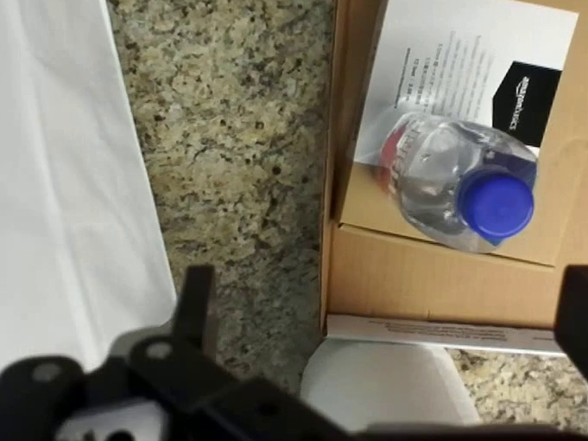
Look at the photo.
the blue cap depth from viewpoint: 27.8 centimetres
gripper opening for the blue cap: 3.3 centimetres
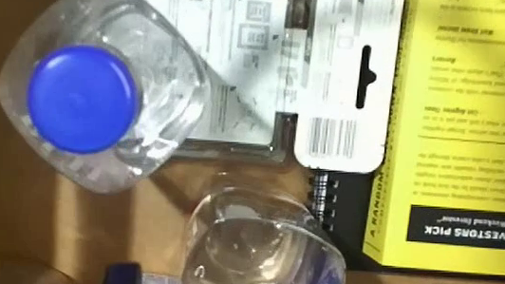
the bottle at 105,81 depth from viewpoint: 18.6 centimetres
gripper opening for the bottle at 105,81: 6.3 centimetres
